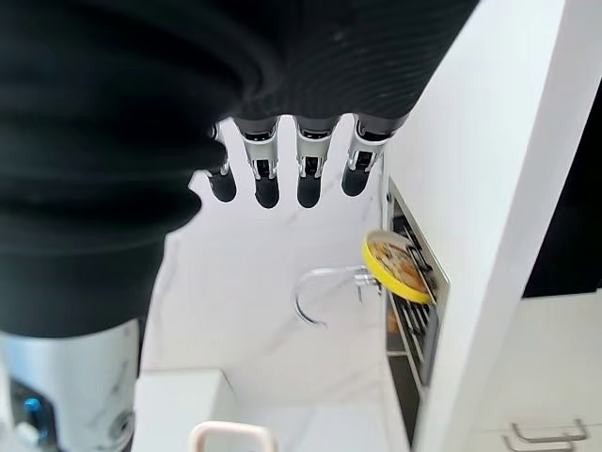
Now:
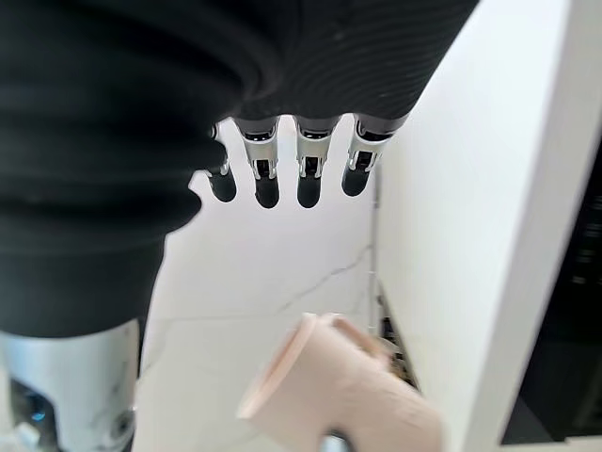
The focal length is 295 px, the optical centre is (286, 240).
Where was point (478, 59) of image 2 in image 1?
out of view
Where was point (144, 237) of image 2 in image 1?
on the gripper
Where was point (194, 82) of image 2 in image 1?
on the gripper
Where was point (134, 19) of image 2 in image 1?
on the gripper
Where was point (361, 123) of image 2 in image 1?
on the gripper
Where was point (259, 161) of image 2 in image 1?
on the gripper
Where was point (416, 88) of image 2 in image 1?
on the gripper
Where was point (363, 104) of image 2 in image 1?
on the gripper
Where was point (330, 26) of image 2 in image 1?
on the gripper
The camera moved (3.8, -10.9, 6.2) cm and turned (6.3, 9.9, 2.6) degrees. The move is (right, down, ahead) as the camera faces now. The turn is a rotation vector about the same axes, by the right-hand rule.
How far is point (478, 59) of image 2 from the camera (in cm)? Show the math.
Same point in image 1: out of view, so can't triangulate
Depth by eye ≈ 26.9 cm
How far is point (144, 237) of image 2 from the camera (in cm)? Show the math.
Same point in image 1: it moves with the camera, so can't triangulate
Depth by eye ≈ 6.0 cm
